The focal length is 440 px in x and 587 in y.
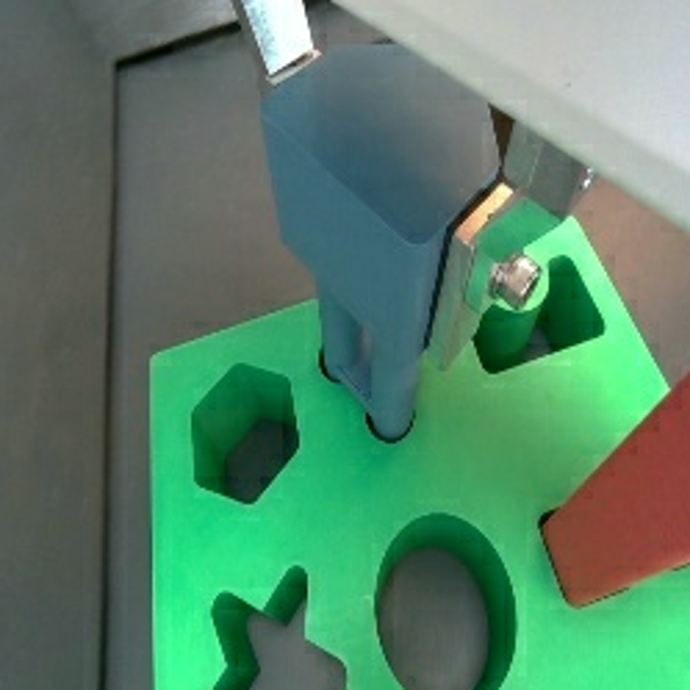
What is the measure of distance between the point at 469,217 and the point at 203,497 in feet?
0.464

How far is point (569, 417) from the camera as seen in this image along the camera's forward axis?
0.188 meters

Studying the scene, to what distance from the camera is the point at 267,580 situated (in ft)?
0.566

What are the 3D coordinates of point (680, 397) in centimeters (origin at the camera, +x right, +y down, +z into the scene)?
(7.4, 0.9, 9.6)

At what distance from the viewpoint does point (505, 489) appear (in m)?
0.179

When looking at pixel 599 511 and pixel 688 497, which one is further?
pixel 599 511

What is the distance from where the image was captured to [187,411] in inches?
8.08

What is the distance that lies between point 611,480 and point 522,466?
0.192 ft

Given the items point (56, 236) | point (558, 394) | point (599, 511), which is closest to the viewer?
point (599, 511)

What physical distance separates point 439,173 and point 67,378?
0.762 feet

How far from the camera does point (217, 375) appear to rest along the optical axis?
213 mm

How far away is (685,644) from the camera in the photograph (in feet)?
0.500

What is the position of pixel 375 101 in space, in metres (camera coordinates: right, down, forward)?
(0.009, -0.056, 0.133)

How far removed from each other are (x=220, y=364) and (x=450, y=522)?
0.121 meters

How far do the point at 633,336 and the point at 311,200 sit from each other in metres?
0.160

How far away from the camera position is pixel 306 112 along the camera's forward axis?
13.2cm

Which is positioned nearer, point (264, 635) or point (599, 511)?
point (599, 511)

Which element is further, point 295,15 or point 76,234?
point 76,234

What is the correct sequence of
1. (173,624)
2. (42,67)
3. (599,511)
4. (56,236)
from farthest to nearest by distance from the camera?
(42,67) → (56,236) → (173,624) → (599,511)

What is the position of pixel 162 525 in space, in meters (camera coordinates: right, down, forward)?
(-0.079, 0.058, 0.185)

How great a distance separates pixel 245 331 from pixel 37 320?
13.3 cm

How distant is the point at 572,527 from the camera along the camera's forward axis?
15.0cm

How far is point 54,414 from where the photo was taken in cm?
23.5
